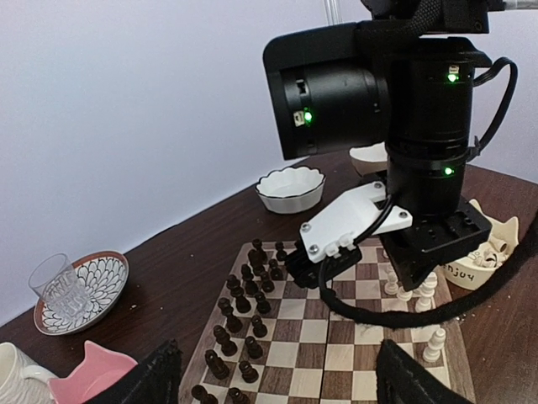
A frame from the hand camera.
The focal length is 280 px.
Question: Please tell me if, in the camera image, the end effector must shift up or down to be aimed at the board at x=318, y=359.
1. down 2. up
Answer: 1

Question: lateral offset of the small white bowl at x=282, y=201 from the end effector's fingertips.
Answer: right by 0.005 meters

Question: how far left-right is the white pawn at x=432, y=353 relative to the hand
1. left by 0.142 meters 2. right by 0.142 meters
Answer: 2

Question: Is the gripper going to be short of the white pawn at x=432, y=353 even after moving 0.2 meters in the direction it points?
1. Yes 2. No
Answer: 2

